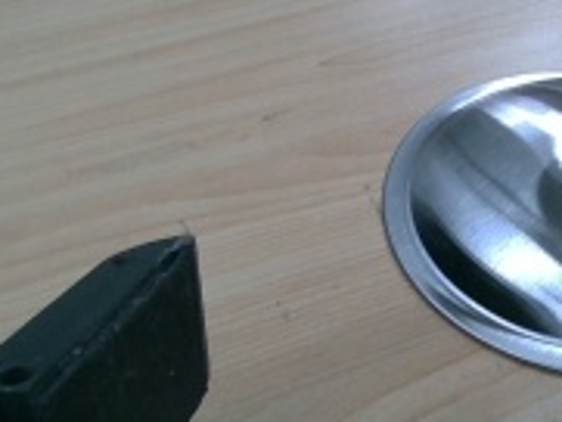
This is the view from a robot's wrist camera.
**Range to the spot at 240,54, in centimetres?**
About 32.0 cm.

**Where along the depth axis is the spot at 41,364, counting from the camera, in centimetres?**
The spot at 41,364 sits about 6.9 cm away.

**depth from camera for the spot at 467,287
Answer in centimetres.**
20.5 cm from the camera.

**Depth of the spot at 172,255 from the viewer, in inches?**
Somewhere near 3.6 in.

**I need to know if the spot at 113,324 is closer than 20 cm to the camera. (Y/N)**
Y

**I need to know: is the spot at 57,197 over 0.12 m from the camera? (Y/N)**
Y

